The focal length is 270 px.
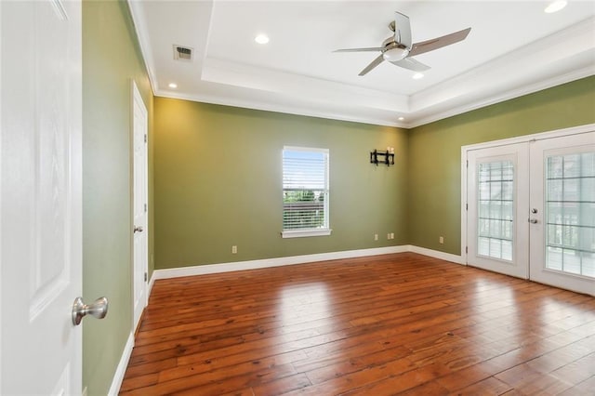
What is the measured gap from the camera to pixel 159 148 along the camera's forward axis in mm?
4117

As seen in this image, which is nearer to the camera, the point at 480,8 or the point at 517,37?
the point at 480,8

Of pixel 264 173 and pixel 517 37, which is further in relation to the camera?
pixel 264 173

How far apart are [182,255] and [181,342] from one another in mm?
2059

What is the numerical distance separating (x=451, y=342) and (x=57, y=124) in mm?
2929

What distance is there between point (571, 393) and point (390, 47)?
10.4 ft

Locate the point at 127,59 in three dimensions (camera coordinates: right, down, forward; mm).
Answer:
(-1379, -1122, 2219)

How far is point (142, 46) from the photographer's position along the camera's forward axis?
2775 mm

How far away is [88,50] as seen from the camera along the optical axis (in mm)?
1312

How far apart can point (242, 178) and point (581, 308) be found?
4677 millimetres

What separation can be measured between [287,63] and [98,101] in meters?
3.00

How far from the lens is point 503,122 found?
4.39 m

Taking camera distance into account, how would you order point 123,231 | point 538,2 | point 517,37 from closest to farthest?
point 123,231, point 538,2, point 517,37

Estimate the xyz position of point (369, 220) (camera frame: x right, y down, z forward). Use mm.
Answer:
(1508, 477, 5715)

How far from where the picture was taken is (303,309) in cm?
306

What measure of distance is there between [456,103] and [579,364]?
403 cm

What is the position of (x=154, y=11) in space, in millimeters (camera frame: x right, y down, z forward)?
(-1260, -1646, 2410)

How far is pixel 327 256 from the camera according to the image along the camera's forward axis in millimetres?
5277

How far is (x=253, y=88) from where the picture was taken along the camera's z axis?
4.06 meters

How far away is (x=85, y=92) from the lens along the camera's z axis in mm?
1292

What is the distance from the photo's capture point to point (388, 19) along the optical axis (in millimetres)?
2982

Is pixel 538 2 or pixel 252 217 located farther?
pixel 252 217

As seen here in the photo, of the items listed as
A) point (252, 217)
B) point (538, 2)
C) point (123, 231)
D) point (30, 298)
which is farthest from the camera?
point (252, 217)
